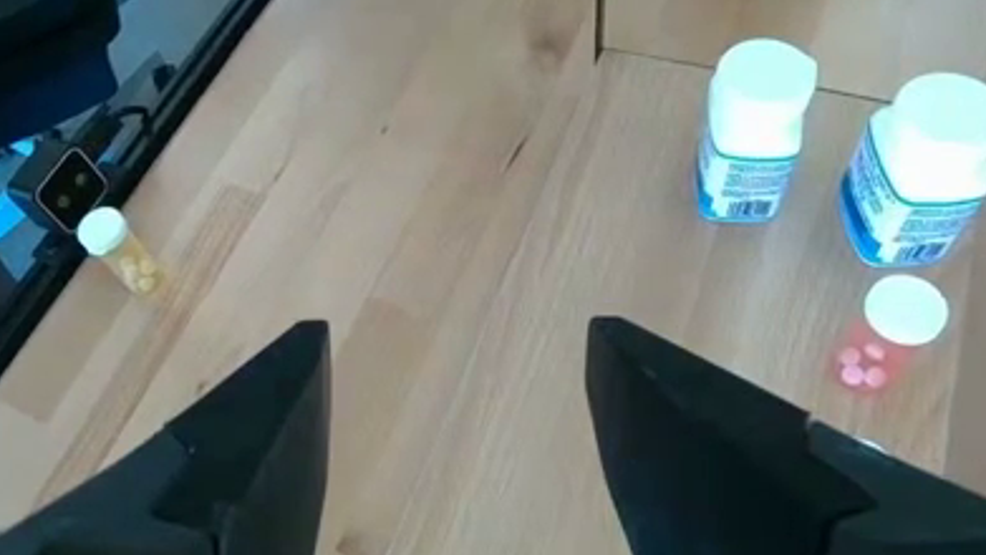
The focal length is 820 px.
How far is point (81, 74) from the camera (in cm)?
106.7
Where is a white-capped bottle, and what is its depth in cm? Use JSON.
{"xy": [762, 84], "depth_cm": 34.1}
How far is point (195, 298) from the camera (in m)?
0.492
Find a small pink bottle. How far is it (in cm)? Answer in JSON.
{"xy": [904, 319], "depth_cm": 30.1}
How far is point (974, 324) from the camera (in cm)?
39.8
